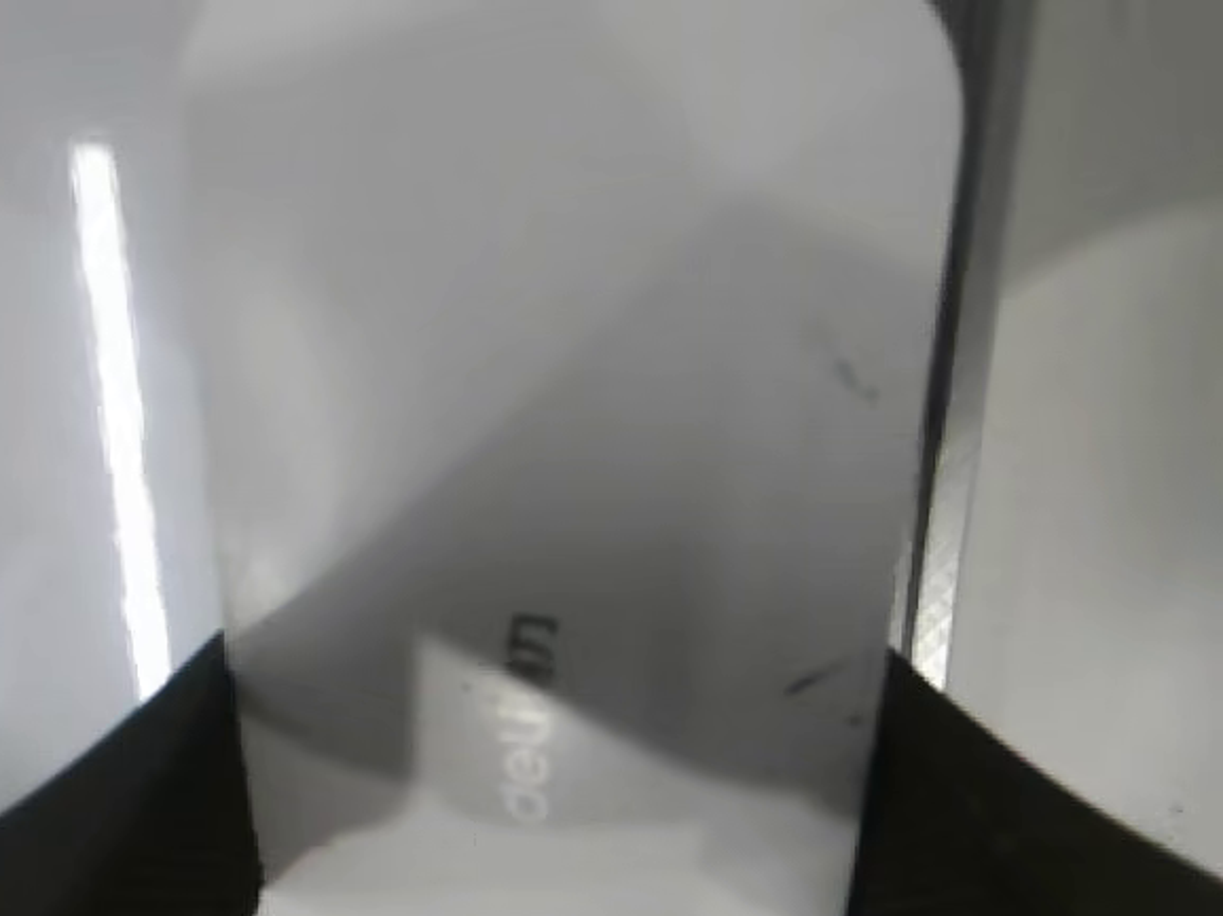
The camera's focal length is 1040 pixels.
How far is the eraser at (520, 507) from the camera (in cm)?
8.9
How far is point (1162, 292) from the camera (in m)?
0.149
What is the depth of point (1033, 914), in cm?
7.1
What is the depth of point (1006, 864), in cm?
7.4
